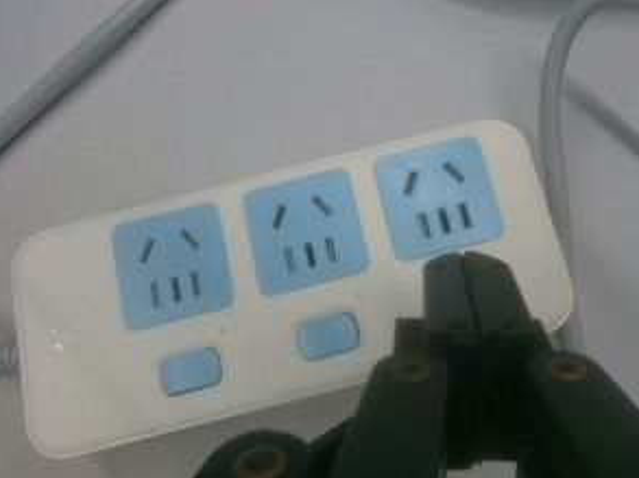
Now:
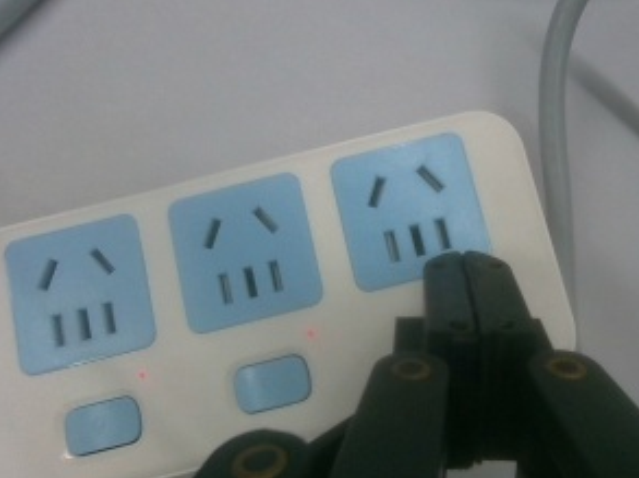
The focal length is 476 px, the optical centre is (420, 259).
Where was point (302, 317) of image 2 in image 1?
[352, 282]
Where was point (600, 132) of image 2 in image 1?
[590, 139]
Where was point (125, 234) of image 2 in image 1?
[208, 218]
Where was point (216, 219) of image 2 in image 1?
[282, 205]
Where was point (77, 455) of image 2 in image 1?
[168, 394]
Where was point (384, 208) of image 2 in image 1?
[418, 195]
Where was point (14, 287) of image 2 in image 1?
[118, 260]
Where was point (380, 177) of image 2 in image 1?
[413, 172]
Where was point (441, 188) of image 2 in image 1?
[463, 180]
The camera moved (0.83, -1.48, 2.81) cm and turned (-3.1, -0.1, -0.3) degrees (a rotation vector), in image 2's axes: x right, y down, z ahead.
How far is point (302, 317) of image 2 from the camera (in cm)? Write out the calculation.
Match in image 1: (352, 282)
Lens distortion: small
Corrected for the turn = (352, 282) rotated by (3.1, 0.1, 0.3) degrees = (353, 256)
Shift in y = 256 - 317 = -61 px
Pixels from centre = 256 - 259 = -3 px
Depth = (focal length × move down - pixels from centre × move ahead) / shift = (476 × (-1.48) - (-3) × 2.81) / (-61) = (-704.48 - (-8.43)) / (-61) = -696.05 / (-61) = 11.4 cm
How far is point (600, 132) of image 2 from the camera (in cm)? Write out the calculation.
Match in image 1: (590, 139)
Lens distortion: small
Corrected for the turn = (590, 139) rotated by (3.1, 0.1, 0.3) degrees = (594, 112)
Shift in y = 112 - 132 = -20 px
Pixels from centre = 112 - 259 = -147 px
Depth = (focal length × move down - pixels from centre × move ahead) / shift = (476 × (-1.48) - (-147) × 2.81) / (-20) = (-704.48 - (-413.07)) / (-20) = -291.41 / (-20) = 14.6 cm
